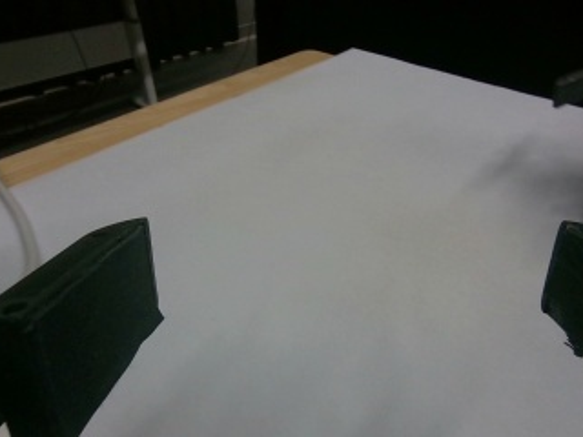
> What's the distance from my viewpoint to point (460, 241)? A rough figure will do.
The z-distance from the camera to point (460, 241) is 12 in.
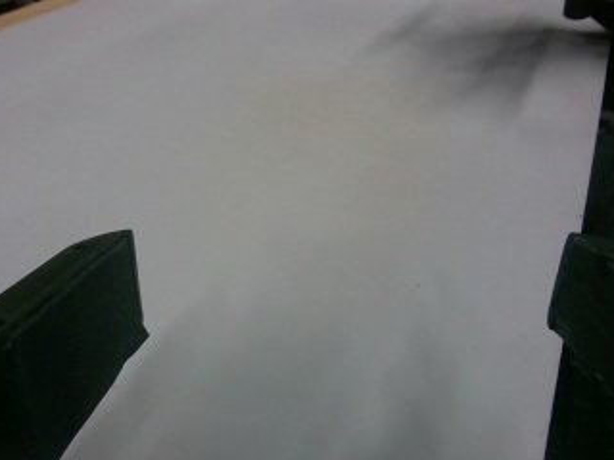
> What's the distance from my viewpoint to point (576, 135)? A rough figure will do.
The z-distance from the camera to point (576, 135) is 11 in.
